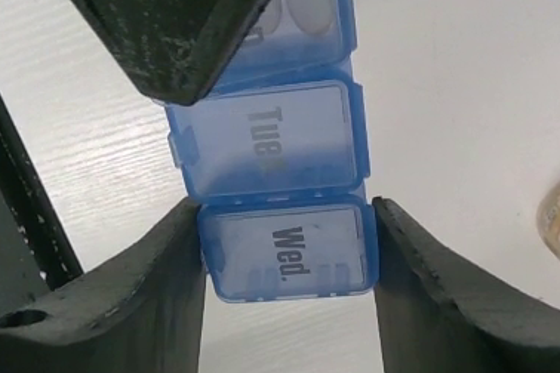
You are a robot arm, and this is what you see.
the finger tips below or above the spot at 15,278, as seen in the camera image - above
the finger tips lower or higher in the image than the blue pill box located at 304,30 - lower
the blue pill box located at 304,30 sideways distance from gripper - 3 millimetres to the right
